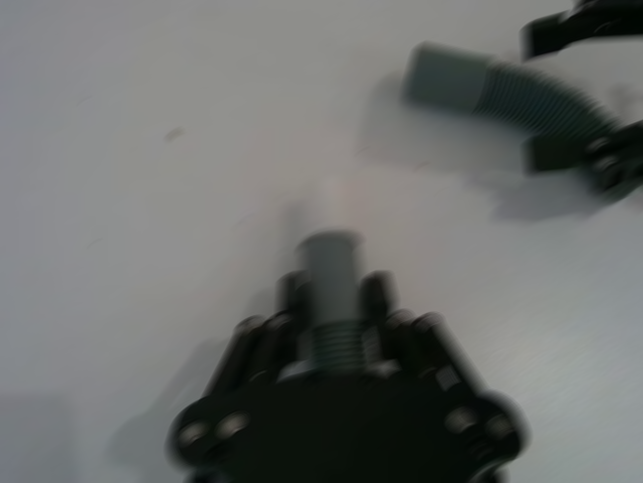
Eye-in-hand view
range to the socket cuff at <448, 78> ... 19.9 centimeters
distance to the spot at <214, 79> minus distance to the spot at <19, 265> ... 4.8 centimeters
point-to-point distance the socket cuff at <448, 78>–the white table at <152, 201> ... 15.9 centimeters
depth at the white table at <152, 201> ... 19.0 centimeters
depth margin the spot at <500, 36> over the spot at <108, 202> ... 5.4 centimeters
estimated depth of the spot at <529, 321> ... 17.6 centimeters
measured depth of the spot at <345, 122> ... 21.3 centimeters
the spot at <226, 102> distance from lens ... 21.5 centimeters
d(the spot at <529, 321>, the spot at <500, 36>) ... 17.6 centimeters
